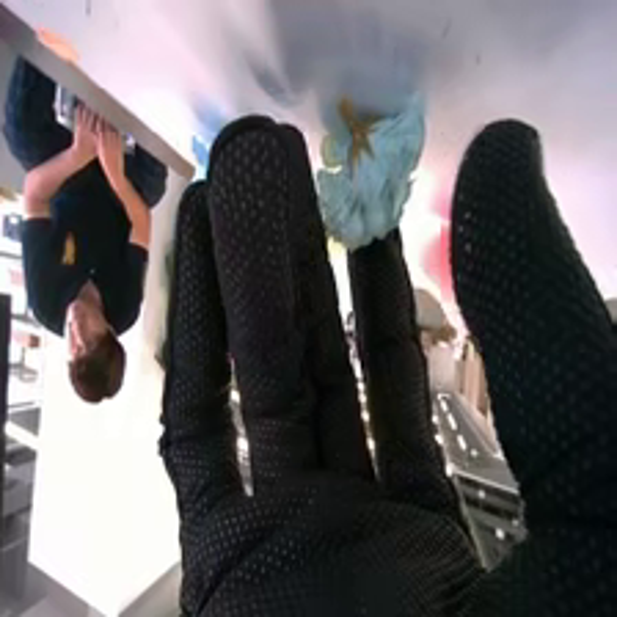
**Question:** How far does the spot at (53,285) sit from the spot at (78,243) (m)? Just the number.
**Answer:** 0.13

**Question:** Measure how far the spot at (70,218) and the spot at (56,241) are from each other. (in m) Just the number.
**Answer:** 0.07

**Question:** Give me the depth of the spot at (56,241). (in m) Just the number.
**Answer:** 1.31

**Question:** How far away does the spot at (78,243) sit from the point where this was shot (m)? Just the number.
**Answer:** 1.34

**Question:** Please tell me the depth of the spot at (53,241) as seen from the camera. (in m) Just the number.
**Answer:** 1.30

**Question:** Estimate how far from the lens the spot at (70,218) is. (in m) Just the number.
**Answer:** 1.33

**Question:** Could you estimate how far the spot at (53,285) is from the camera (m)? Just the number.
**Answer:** 1.30

